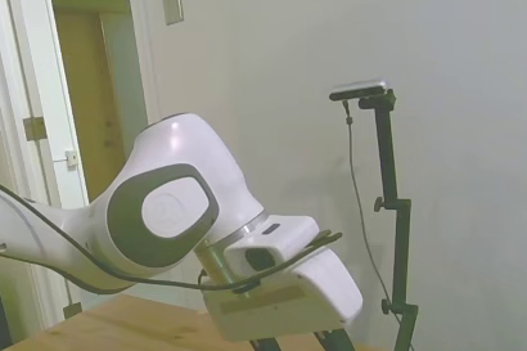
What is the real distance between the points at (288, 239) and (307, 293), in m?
0.06
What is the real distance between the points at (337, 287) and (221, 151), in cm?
17.4
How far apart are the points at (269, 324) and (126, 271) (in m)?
0.17
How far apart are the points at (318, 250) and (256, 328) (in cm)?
13.2
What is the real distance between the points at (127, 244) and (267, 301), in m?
0.17
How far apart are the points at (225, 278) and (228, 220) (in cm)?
6.0
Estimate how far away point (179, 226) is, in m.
0.45
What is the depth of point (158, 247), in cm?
43.7
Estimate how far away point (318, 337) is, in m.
0.51
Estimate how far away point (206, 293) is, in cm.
59.7
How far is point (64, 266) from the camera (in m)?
0.53
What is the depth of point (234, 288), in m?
0.54
